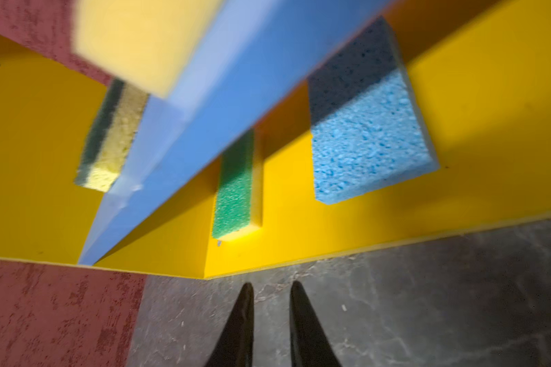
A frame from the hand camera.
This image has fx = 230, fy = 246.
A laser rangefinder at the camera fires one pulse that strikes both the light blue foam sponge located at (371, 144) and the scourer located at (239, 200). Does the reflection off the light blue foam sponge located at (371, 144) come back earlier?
yes
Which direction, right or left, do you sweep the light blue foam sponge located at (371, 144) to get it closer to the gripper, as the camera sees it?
left
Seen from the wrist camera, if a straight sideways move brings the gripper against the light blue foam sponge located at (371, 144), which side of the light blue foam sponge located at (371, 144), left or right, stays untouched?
right
